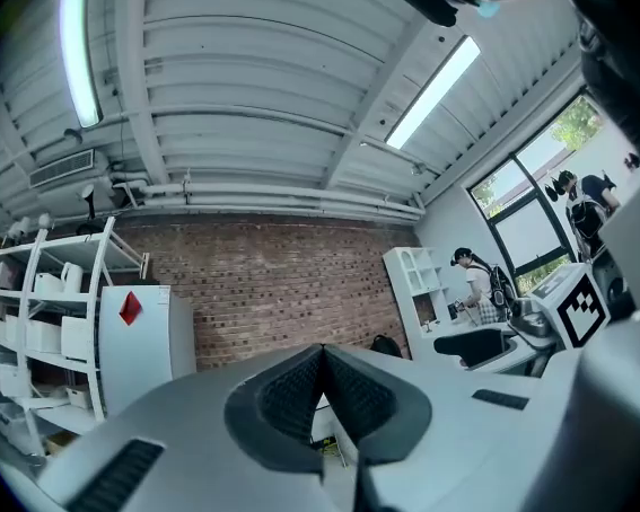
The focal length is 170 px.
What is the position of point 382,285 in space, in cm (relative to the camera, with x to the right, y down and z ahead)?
(81.6, 39.5, 216.2)

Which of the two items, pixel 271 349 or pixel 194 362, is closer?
pixel 194 362

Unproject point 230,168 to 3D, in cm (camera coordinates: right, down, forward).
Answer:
(-97.7, -95.7, 165.0)

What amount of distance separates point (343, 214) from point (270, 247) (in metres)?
1.09

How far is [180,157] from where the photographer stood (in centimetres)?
131.7

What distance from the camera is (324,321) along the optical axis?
168.1cm

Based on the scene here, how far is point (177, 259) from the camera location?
1378 millimetres

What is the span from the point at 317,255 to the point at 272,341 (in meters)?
1.04

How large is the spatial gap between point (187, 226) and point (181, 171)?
60.9cm

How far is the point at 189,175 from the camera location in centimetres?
128.8

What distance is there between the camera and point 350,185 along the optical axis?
2.34 metres

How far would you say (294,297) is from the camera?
1676 millimetres

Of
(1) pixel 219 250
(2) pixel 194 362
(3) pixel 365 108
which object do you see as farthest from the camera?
(1) pixel 219 250

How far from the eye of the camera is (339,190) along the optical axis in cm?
235.4

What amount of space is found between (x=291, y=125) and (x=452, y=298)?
3137 mm

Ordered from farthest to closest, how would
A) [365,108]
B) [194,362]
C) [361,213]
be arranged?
[361,213] → [365,108] → [194,362]

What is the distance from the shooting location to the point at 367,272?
7.108 ft

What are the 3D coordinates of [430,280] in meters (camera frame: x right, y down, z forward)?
(1.549, 0.341, 2.141)

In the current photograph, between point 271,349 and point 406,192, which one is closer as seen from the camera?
point 271,349

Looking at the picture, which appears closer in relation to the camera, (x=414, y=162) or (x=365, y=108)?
(x=365, y=108)

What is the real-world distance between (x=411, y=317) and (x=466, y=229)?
166.0 centimetres

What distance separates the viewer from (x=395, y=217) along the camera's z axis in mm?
2667

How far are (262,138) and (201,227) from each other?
1096 millimetres
